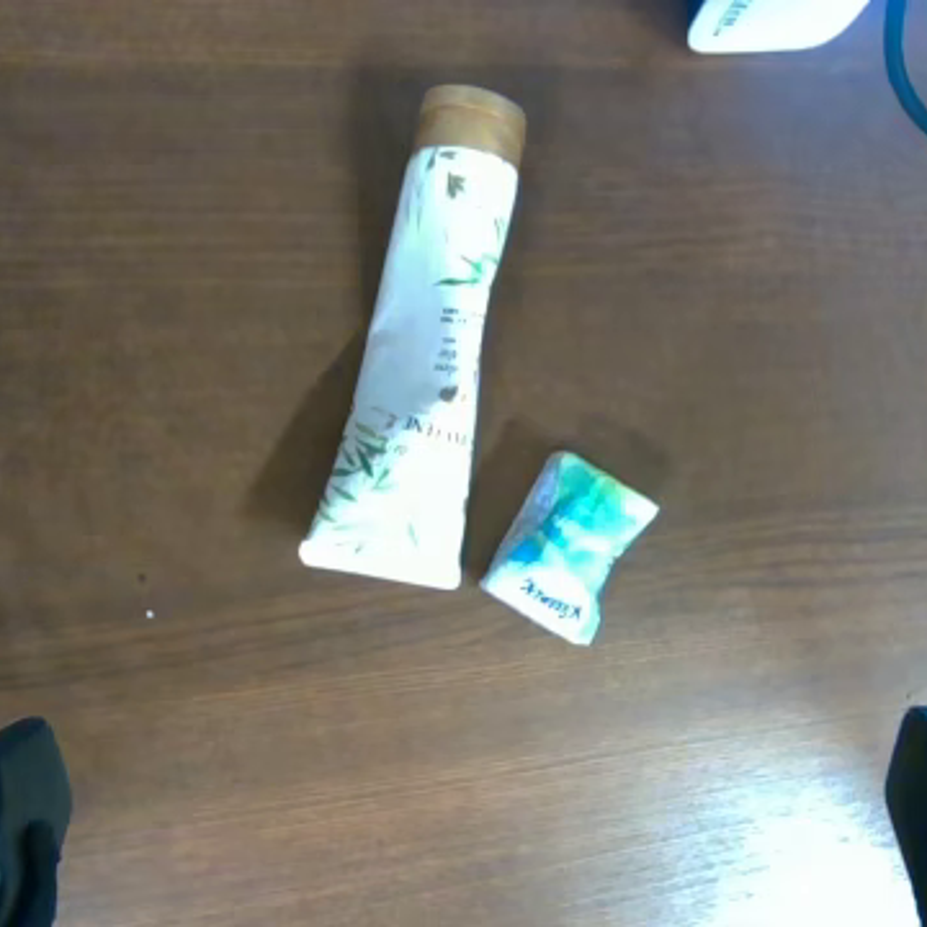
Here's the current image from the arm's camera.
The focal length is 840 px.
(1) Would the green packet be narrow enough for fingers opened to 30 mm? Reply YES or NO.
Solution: NO
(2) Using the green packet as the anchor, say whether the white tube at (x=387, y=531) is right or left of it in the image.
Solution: left
